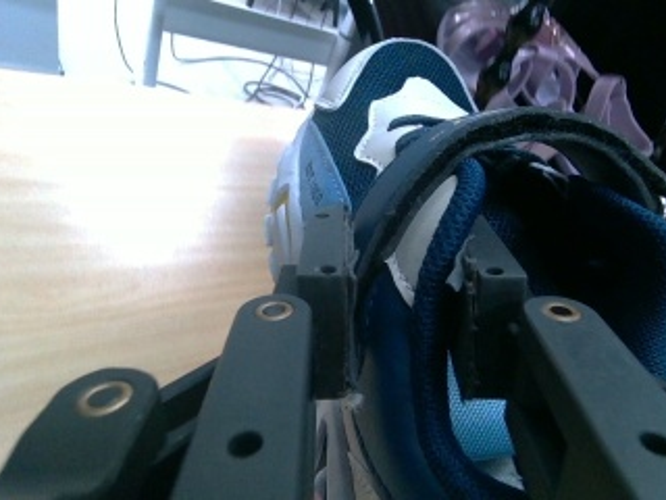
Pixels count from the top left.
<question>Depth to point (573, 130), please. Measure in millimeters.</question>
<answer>Roughly 99 millimeters.</answer>
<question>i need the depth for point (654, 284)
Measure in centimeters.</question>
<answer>Roughly 9.9 centimeters.</answer>
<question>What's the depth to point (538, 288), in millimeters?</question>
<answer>Roughly 136 millimeters.</answer>
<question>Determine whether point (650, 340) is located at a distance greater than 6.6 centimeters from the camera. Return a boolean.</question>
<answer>True</answer>
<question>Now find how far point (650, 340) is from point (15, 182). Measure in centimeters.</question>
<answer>Roughly 35.2 centimeters.</answer>
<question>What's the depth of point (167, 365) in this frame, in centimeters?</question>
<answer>Roughly 24.2 centimeters.</answer>
